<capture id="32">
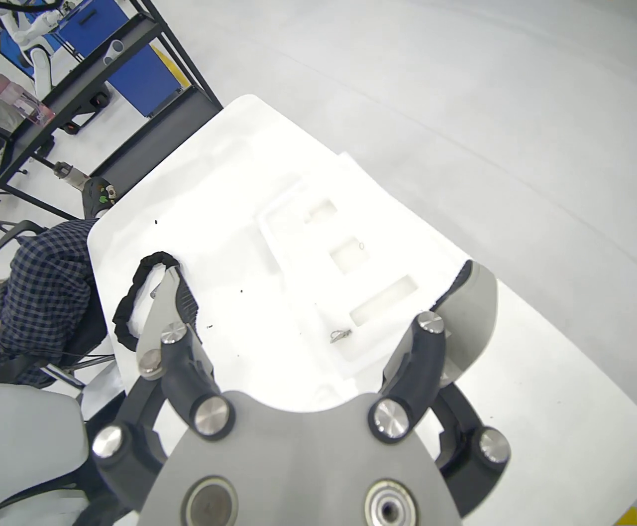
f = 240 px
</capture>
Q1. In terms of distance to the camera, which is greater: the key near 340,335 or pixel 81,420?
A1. pixel 81,420

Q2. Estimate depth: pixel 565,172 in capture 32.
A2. approx. 0.895 meters

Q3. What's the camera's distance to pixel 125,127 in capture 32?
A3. approx. 2.043 meters

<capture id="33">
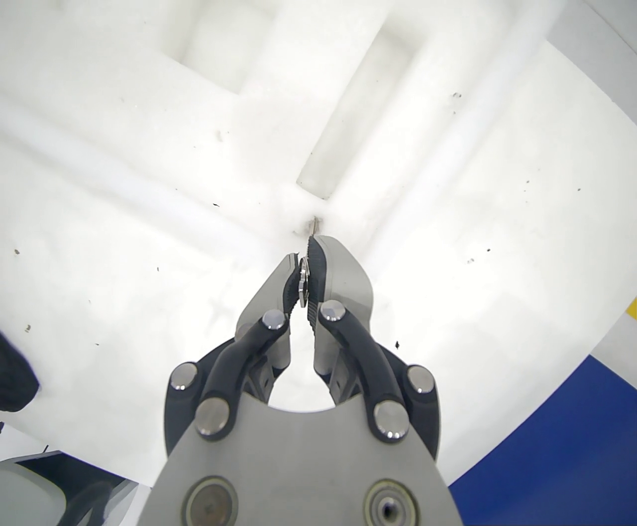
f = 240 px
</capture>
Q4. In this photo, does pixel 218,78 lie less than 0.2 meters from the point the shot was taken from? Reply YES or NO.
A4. YES

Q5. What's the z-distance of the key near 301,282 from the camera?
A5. approx. 0.117 meters

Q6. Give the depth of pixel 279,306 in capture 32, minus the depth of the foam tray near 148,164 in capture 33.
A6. 0.249 meters

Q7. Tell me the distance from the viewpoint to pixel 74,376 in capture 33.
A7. approx. 0.232 meters

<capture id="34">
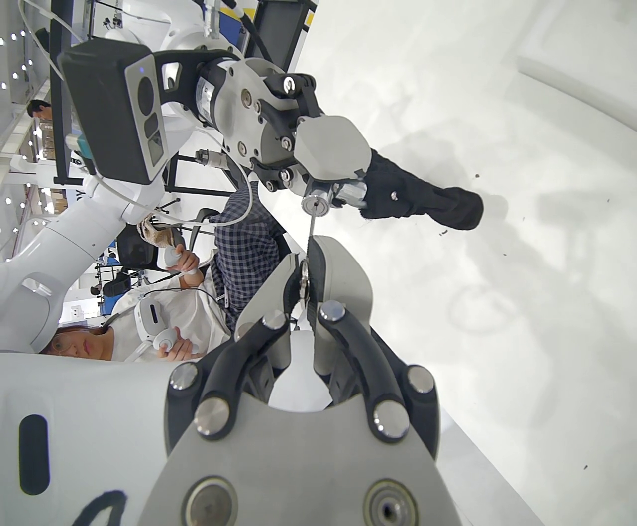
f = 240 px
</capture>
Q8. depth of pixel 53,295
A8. approx. 0.341 meters

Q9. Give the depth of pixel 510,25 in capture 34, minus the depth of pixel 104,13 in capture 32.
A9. -1.083 meters

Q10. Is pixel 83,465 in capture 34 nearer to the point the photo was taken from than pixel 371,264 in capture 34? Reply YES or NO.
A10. YES

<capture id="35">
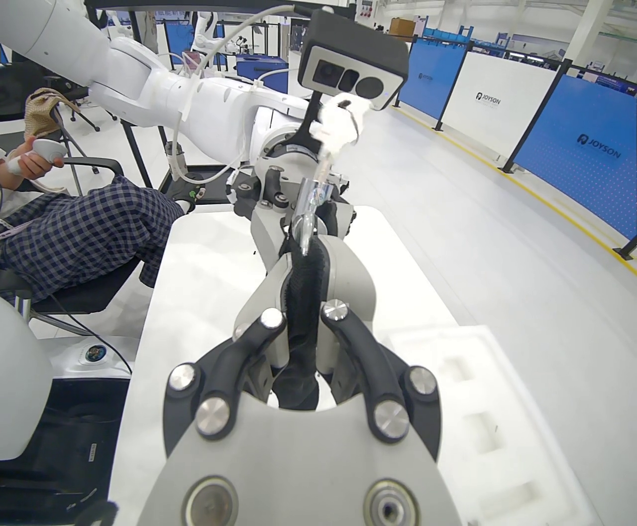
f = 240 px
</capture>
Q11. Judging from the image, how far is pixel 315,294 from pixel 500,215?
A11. approx. 2.596 meters

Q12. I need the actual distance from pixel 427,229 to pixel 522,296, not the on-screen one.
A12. approx. 0.728 meters

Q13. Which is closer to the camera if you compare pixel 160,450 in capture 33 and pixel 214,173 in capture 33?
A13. pixel 214,173 in capture 33

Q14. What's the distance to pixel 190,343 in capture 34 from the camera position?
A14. approx. 0.771 meters

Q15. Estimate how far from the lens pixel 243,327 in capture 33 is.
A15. approx. 0.086 meters

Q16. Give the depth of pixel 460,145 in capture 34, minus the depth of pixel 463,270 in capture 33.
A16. 0.127 meters

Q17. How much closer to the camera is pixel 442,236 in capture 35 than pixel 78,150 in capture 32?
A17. 0.472 meters

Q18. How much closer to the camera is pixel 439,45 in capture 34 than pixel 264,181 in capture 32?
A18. 0.179 meters

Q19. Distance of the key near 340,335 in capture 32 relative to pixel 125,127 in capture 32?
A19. approx. 2.731 meters

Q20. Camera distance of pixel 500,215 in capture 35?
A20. approx. 2.052 meters

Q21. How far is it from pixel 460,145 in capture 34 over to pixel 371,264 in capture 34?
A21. approx. 0.229 meters

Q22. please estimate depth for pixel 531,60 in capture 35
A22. approx. 2.370 meters

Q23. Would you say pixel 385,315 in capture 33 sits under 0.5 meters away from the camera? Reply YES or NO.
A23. YES

